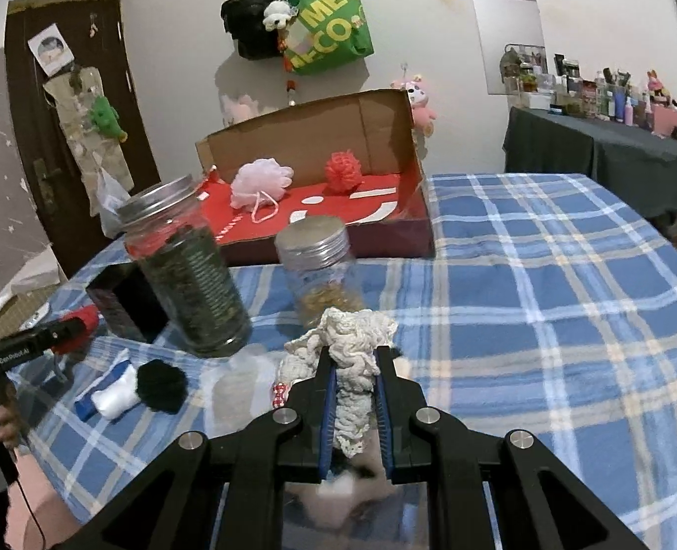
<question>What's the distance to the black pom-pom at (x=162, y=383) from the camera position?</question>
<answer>16.9 cm</answer>
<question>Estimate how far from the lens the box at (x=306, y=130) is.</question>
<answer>45.7 cm</answer>
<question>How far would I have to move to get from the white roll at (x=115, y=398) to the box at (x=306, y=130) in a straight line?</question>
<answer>44.8 cm</answer>
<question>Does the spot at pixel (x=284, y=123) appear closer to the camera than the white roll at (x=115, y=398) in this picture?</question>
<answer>no</answer>
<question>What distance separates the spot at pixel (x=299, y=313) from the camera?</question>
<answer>19.5 cm</answer>
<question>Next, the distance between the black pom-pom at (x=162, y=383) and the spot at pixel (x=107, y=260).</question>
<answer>47.9 cm</answer>
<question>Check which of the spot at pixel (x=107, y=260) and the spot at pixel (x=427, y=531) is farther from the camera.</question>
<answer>the spot at pixel (x=107, y=260)</answer>
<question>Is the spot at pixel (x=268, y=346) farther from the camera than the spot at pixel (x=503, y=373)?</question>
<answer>yes</answer>
